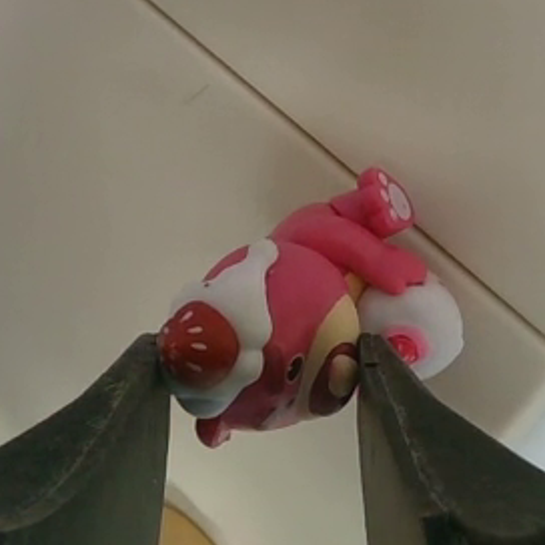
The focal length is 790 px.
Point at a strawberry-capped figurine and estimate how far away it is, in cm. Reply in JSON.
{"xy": [259, 343], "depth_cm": 12.8}
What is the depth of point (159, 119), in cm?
21.8
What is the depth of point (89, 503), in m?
0.082
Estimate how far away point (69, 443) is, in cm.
9.2
